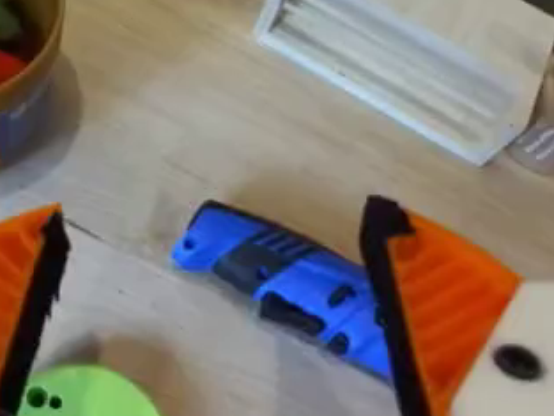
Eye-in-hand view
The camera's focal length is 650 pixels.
[request] Tell me if the spot at (225, 61) is beyond 7.1 inches from the camera. (Y/N)
[reply] Y
[request] What depth does the camera see the blue screwdriver @ (287, 287) at? I need it in inches.
[reply] 13.7 inches
[request] What margin of depth does the spot at (530, 29) have over the spot at (84, 84)? I need it in inches.
[reply] 2.7 inches
